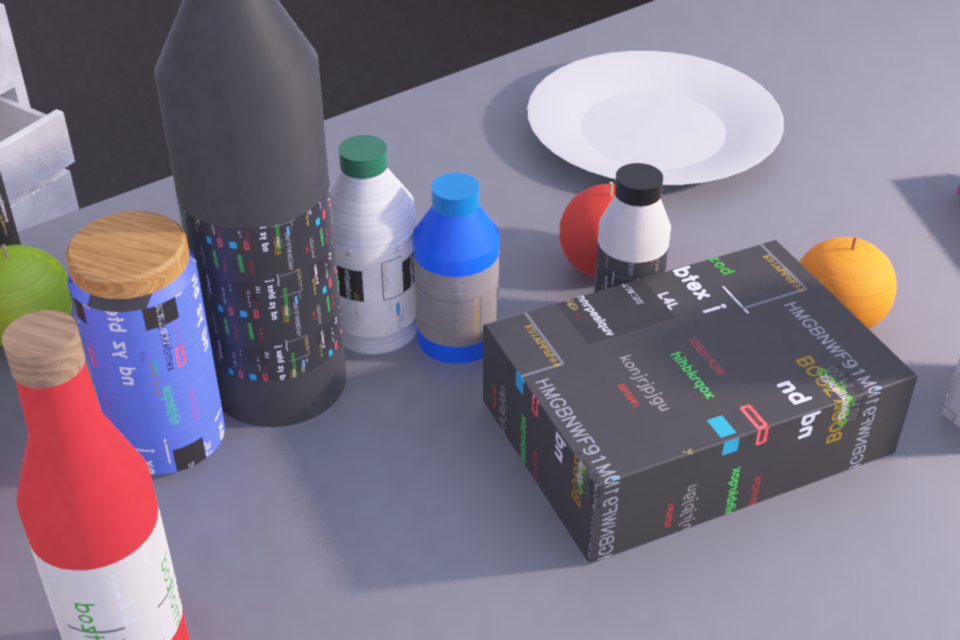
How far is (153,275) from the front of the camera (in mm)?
693

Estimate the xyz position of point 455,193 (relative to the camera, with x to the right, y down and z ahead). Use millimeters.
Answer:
(-15, -78, 799)

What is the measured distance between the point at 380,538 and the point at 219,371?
0.494 feet

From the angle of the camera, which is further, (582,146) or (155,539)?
(582,146)

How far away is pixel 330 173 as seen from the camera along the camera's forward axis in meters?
1.038

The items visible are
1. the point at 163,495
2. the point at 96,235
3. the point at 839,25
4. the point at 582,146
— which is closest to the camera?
the point at 96,235

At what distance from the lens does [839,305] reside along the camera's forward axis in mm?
808

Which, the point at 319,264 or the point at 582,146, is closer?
the point at 319,264

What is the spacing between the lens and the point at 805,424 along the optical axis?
741mm

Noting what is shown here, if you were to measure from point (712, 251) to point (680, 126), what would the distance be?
16.8cm

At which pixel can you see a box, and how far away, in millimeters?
(690, 395), 745 millimeters

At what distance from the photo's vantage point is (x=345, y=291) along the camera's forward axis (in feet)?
2.761

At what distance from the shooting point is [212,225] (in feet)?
2.367

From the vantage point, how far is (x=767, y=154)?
1.024 m

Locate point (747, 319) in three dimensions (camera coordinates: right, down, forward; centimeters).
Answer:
(16.5, 0.0, 79.7)

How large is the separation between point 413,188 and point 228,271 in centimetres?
30.6

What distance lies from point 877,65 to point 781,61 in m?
0.086

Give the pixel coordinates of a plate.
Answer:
(656, 115)

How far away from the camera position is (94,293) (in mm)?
696
